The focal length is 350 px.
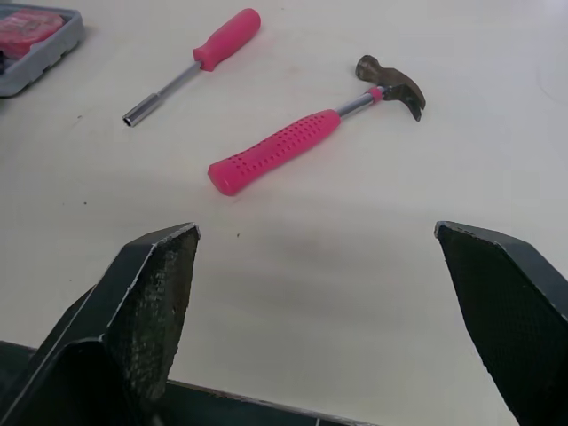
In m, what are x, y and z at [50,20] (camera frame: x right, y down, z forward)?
(-0.205, -0.167, 0.304)

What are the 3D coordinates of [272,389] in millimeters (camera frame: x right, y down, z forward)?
(-5, 74, 145)

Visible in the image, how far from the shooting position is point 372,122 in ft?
0.83

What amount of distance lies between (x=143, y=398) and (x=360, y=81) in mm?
280

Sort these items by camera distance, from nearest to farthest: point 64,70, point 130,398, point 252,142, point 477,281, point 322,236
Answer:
point 130,398
point 477,281
point 322,236
point 252,142
point 64,70

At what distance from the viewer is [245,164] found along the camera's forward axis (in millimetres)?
213

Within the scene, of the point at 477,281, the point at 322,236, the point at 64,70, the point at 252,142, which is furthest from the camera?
the point at 64,70

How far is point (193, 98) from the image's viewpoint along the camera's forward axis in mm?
276

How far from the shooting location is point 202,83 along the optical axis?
28.9 cm

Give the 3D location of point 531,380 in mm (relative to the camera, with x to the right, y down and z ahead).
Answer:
(45, 31, 63)

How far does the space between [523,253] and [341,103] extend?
21.9 centimetres

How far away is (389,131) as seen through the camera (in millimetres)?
248

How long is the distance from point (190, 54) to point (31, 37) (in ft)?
0.41

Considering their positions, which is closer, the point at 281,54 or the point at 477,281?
the point at 477,281

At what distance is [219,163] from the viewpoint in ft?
0.70

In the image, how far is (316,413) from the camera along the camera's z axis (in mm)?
138

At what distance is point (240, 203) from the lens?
21.0cm

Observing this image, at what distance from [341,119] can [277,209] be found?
0.298 ft

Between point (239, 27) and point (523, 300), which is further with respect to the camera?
point (239, 27)

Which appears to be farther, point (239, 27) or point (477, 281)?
point (239, 27)

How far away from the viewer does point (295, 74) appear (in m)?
0.30

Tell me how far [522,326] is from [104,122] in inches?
11.00

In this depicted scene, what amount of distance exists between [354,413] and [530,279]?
96 mm
